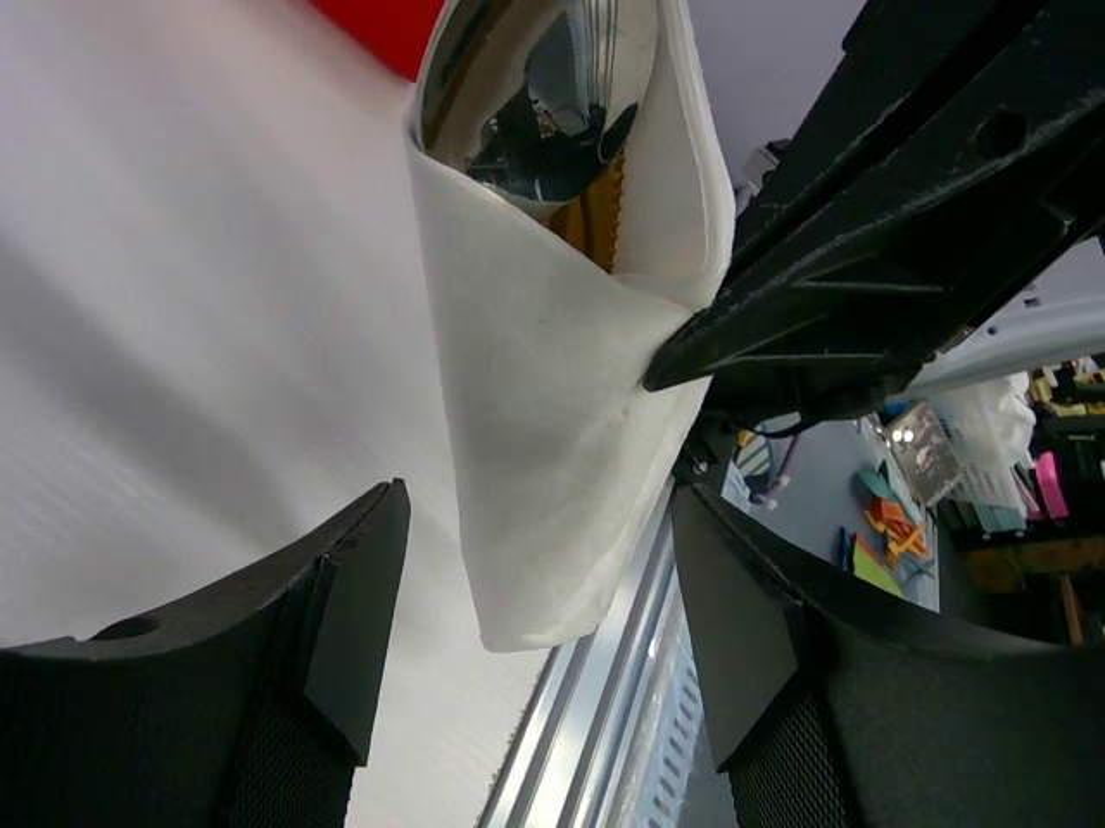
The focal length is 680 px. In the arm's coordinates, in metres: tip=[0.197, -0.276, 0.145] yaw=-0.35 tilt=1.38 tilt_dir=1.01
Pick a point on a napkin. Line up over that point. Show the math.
Napkin: pixel (565, 449)
Spot straight below the gripper: (259, 578)
Error right in the picture ≈ 0.005 m
Error up in the picture ≈ 0.012 m
Picture right, in the arm's axes = (cos(yaw), sin(yaw)) = (cos(-0.35), sin(-0.35)) = (0.939, -0.343)
Picture up, in the arm's axes = (-sin(yaw), cos(yaw)) = (0.343, 0.939)
Move = error right * picture right + error up * picture up = 0.005 * (0.939, -0.343) + 0.012 * (0.343, 0.939) = (0.009, 0.010) m
New position = tip + move = (0.197, -0.276) + (0.009, 0.010) = (0.206, -0.266) m
Length of the move = sqrt(0.009^2 + 0.010^2) = 0.013 m
Lined up before the move (within 0.02 m)? 0.013 < 0.02, so yes
